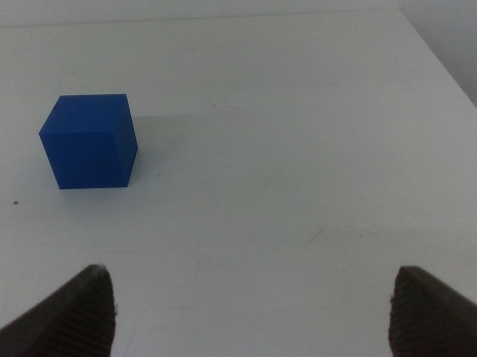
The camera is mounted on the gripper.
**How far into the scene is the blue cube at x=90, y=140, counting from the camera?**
approximately 0.319 m

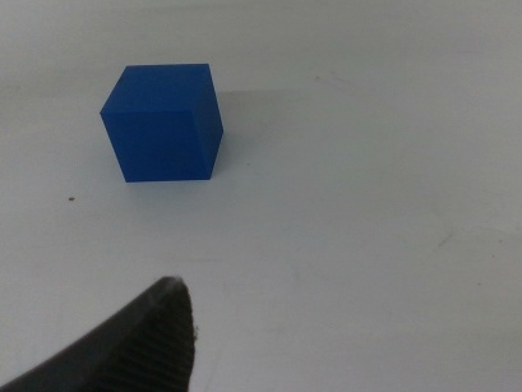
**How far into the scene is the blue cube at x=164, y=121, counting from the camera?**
approximately 0.320 m

